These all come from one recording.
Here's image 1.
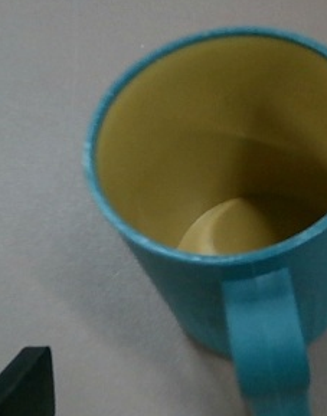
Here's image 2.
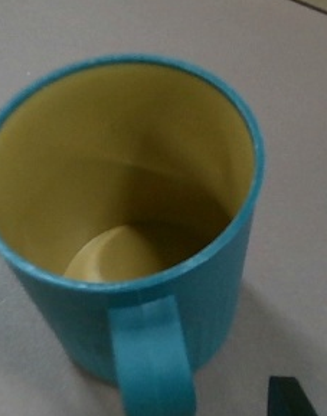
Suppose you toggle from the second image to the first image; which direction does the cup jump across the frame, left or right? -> right
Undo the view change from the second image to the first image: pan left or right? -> right
